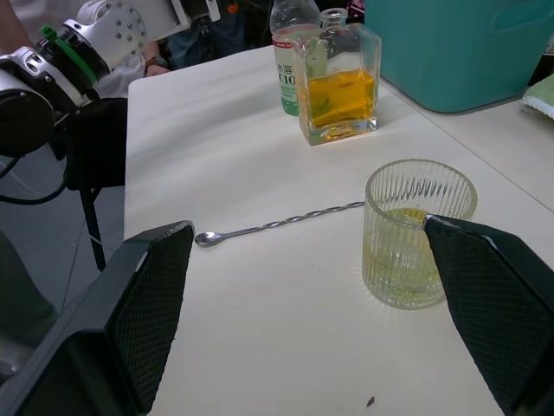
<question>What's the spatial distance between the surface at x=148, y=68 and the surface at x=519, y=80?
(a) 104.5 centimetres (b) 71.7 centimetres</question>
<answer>(a)</answer>
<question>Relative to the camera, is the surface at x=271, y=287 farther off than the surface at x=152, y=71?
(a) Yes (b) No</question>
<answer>(b)</answer>
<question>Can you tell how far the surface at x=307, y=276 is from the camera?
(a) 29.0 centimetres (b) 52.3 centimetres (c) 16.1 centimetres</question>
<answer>(a)</answer>
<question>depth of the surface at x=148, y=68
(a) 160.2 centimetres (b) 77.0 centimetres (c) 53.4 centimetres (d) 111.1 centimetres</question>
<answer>(d)</answer>
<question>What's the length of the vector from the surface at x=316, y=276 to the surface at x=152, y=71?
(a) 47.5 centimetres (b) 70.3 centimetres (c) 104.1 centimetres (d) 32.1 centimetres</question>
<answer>(c)</answer>
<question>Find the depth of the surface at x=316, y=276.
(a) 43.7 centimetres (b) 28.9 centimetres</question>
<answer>(b)</answer>
